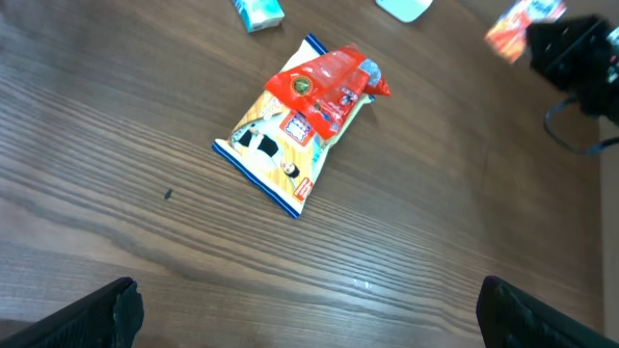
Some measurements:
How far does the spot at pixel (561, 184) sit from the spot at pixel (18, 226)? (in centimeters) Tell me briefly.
Straight line: 98.8 centimetres.

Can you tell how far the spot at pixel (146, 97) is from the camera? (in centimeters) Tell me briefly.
Approximately 38.6 centimetres.

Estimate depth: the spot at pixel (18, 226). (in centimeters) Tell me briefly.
31.5 centimetres.

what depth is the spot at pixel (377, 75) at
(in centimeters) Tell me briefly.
That's 44.6 centimetres.

